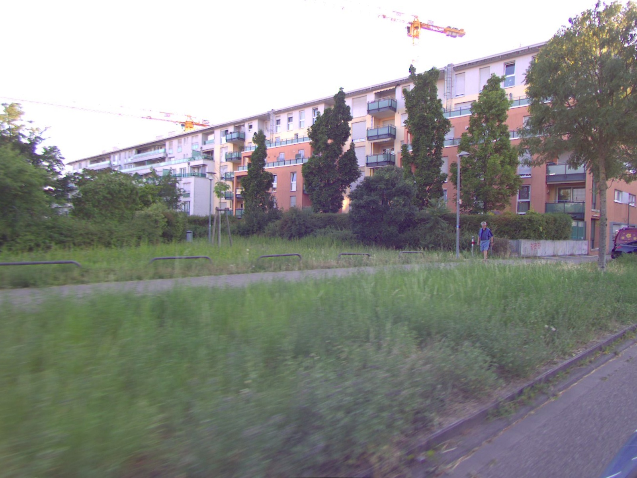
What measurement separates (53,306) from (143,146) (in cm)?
8443

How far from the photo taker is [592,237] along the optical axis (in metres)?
27.8

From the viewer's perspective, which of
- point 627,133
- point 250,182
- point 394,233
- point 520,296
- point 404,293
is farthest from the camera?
point 250,182

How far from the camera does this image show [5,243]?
10.9 meters

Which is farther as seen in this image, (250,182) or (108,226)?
(250,182)

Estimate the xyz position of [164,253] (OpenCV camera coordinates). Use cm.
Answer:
(-416, 37, 1083)

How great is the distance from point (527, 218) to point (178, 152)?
2498 inches

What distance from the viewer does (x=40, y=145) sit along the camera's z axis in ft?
230

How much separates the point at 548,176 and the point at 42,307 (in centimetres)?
3302

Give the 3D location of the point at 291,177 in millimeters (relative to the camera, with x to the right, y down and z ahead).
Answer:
(-3216, -7143, 47916)

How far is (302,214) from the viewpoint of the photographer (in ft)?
97.7

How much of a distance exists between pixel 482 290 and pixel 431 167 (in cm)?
2416

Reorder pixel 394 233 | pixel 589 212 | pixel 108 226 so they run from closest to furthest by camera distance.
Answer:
1. pixel 108 226
2. pixel 394 233
3. pixel 589 212

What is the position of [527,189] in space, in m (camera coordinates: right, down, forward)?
(16.58, -3.81, 30.77)

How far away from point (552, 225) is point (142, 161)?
253 ft

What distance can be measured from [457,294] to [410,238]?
17.3 metres

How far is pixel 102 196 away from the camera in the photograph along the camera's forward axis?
16855mm

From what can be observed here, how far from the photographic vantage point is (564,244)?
81.0 ft

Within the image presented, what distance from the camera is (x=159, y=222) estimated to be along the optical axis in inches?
799

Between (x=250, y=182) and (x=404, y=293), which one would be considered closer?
(x=404, y=293)

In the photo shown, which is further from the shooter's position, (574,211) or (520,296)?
(574,211)

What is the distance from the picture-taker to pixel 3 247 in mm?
10454

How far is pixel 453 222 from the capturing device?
2352 centimetres
